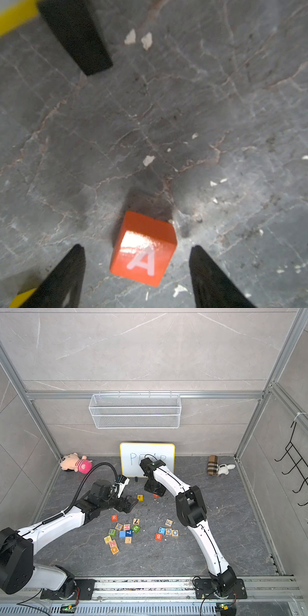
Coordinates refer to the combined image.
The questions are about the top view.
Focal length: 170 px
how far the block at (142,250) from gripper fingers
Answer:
0.004 m
